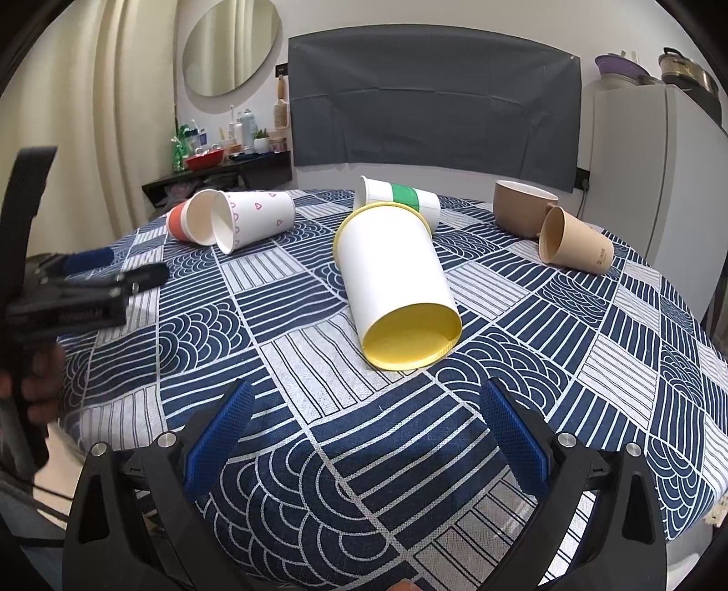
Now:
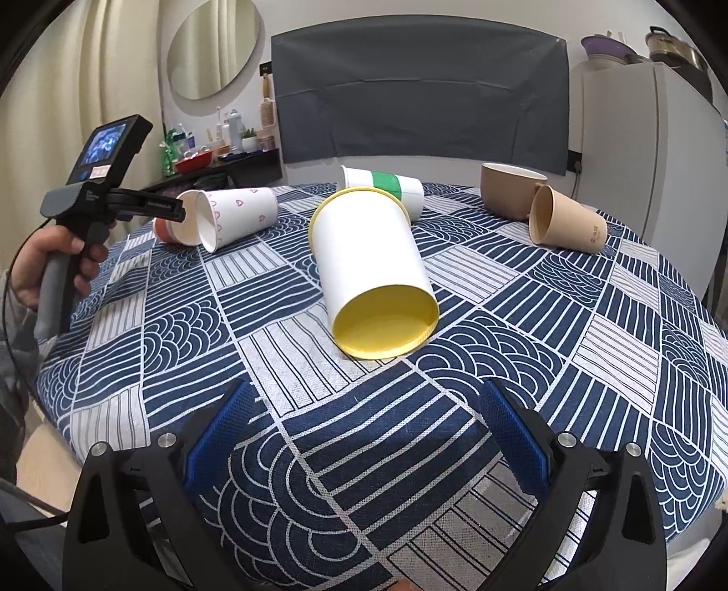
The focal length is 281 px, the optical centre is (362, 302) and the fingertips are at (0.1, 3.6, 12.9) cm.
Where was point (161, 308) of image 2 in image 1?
[176, 307]
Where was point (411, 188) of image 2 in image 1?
[428, 203]
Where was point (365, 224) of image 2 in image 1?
[393, 241]
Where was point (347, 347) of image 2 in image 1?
[373, 358]
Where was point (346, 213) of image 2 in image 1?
[375, 228]
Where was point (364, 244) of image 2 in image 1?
[393, 261]
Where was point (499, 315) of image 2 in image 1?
[511, 332]
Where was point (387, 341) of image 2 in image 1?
[410, 354]
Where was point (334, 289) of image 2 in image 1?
[364, 303]
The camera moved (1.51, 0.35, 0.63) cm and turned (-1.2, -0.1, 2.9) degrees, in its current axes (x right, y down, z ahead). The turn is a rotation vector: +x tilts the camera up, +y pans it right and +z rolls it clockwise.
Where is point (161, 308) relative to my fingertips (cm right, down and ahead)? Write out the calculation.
Same point in image 1: (176, 307)
Lens distortion: too large to triangulate
Estimated depth ≈ 20.5 cm
Right of the camera ≈ -18.1 cm
Down from the camera ≈ 0.5 cm
From the fingertips = (right, down, depth) - fingertips = (-18.1, 0.5, 20.5) - (0.1, 3.6, 12.9) = (-18.2, -3.1, 7.6) cm
Between the fingers? no
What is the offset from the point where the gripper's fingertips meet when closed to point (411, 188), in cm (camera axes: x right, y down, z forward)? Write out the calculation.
Same point in image 1: (428, 203)
Lens distortion: small
With the camera's turn undone = (428, 203) rotated by (1.2, 0.1, -2.9) degrees = (424, 193)
Disparity in x = 424 - 411 = 13 px
Pixels from centre = 424 - 362 = 62 px
Depth = (focal length × move right - pixels from centre × move ahead) / disparity = (281 × 1.51 - 62 × 0.63) / 13 = (424.31 - 39.06) / 13 = 385.25 / 13 = 29.6 cm
Right of the camera ≈ 5.5 cm
Down from the camera ≈ -12.9 cm
From the fingertips = (right, down, depth) - fingertips = (5.5, -12.9, 29.6) - (0.1, 3.6, 12.9) = (5.4, -16.5, 16.7) cm
Between the fingers? no
